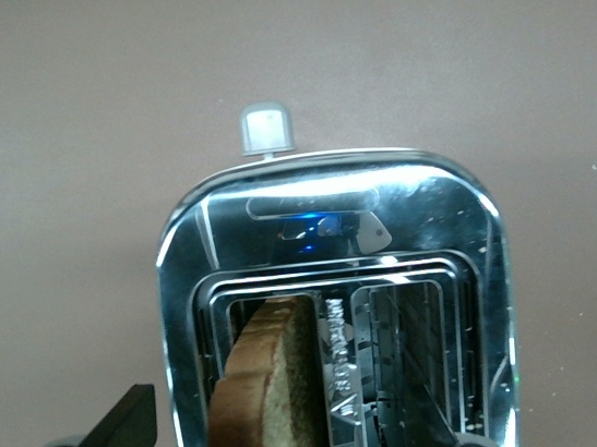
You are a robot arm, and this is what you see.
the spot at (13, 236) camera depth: 36 cm
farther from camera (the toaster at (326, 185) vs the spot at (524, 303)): The spot at (524, 303)
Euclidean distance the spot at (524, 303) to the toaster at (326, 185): 28 cm
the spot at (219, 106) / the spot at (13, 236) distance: 21 cm
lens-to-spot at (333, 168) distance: 17 cm
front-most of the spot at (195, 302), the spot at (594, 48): The spot at (195, 302)
